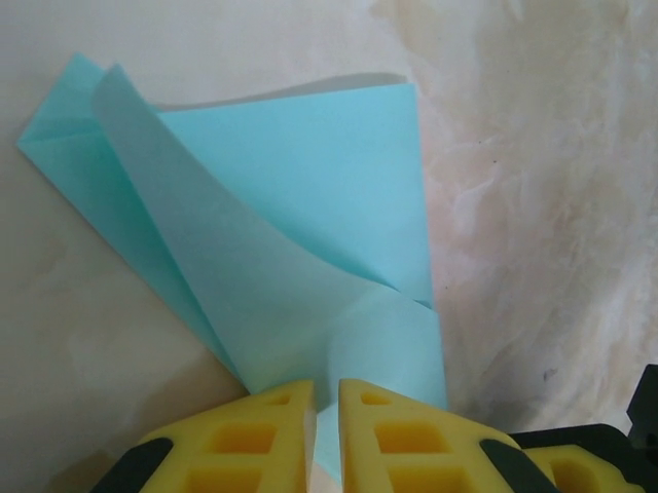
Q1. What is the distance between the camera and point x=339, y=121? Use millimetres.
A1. 86 millimetres.

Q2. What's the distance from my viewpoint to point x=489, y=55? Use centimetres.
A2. 11.7 centimetres or so.

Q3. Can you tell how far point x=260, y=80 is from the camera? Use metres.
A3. Somewhere near 0.076 metres.

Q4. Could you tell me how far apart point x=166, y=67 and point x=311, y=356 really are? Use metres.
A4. 0.063 metres

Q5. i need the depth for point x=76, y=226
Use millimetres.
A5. Approximately 61 millimetres.

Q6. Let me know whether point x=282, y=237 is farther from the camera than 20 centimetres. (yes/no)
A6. no

